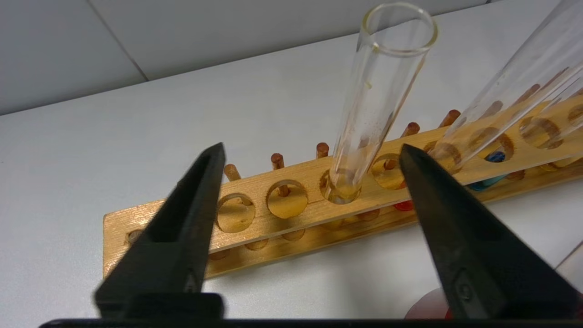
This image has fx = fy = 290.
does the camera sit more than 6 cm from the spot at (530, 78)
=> yes
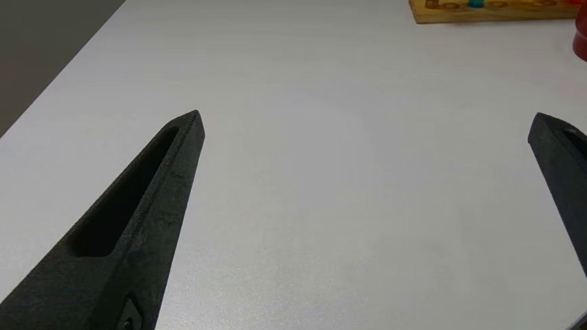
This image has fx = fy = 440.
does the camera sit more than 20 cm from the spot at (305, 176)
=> yes
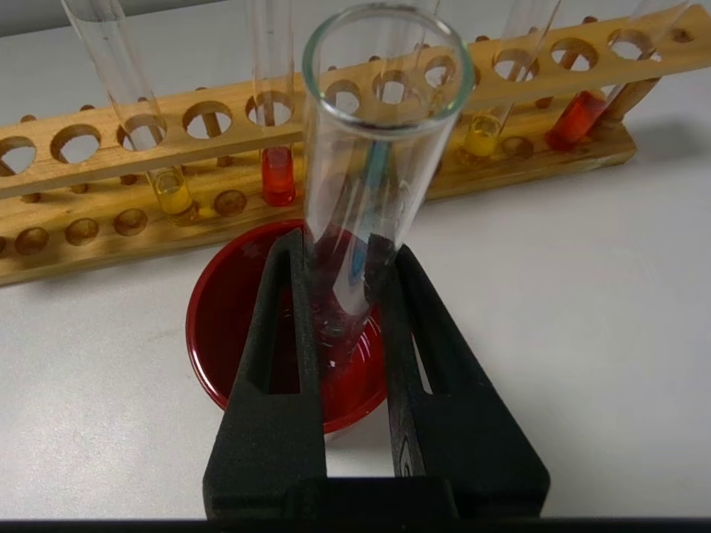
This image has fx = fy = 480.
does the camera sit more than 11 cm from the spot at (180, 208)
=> yes
